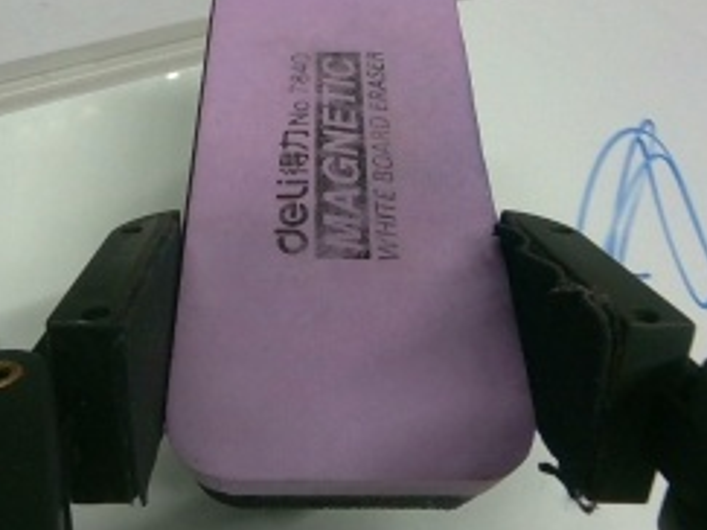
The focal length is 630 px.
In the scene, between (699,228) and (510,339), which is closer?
(510,339)

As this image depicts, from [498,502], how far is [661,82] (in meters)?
0.164

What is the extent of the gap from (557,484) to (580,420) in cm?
7.9

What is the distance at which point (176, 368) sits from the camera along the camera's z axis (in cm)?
8.1

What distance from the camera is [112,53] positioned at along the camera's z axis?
0.574 ft

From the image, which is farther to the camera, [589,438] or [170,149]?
[170,149]

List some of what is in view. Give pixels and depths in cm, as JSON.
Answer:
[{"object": "purple rectangular foam whiteboard eraser", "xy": [347, 225], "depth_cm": 9.0}]

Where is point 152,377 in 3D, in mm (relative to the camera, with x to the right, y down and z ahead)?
(-24, 14, 75)

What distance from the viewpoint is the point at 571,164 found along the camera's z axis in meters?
0.199

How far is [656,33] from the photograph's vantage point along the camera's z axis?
0.245 metres

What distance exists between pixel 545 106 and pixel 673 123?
0.045m

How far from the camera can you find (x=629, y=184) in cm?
20.0

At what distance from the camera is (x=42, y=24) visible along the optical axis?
18.8 cm

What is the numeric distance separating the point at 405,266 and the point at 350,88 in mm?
33

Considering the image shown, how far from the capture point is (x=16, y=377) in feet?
0.203

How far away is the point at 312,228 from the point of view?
89mm

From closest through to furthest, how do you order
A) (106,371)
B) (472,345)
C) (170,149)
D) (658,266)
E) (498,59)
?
(106,371)
(472,345)
(170,149)
(658,266)
(498,59)

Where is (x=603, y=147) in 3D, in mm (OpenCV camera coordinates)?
(77, -37, 206)
